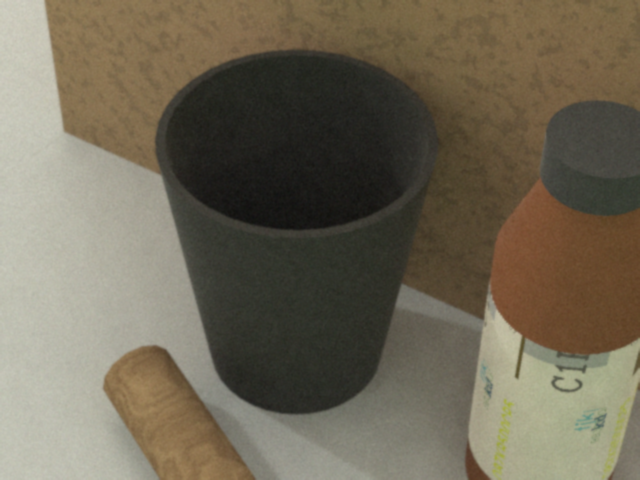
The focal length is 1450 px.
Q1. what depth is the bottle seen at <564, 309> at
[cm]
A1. Maybe 38.2 cm.

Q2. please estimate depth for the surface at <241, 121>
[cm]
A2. The surface at <241, 121> sits about 47.2 cm away.

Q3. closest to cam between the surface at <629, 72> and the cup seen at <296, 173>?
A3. The surface at <629, 72> is closer to the camera.

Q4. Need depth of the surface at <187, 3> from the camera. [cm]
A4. Looks like 49.4 cm.

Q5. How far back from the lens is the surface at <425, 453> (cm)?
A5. It's about 47.2 cm away.

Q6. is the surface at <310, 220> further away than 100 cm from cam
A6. nope

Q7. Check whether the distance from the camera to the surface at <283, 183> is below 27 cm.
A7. nope

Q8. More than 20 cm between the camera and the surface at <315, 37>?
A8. yep

